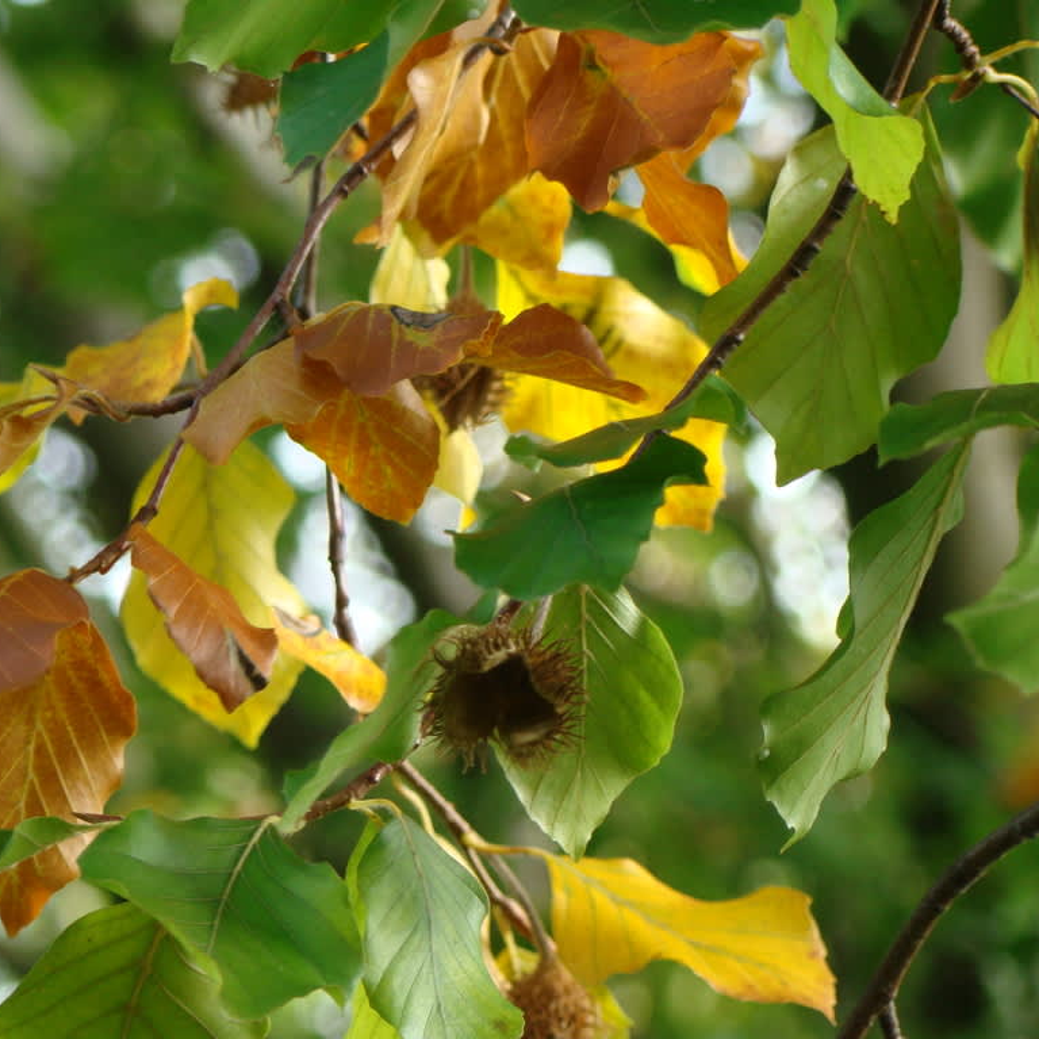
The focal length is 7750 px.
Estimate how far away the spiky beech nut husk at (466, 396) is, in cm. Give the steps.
Edge pixels: (433, 407), (505, 379)
True size: about 1.6 cm
Size in pixels = sqrt((505 - 433)^2 + (407 - 379)^2) = 77 px
Depth = focal length * true size / size in pixels = 7750 * 1.6 / 77 = 161.0 cm
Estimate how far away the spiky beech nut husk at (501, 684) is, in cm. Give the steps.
Edge pixels: (424, 702), (582, 702)
True size: about 3.2 cm
Size in pixels = 582 - 424 = 158 px
Depth = focal length * true size / size in pixels = 7750 * 3.2 / 158 = 157.0 cm
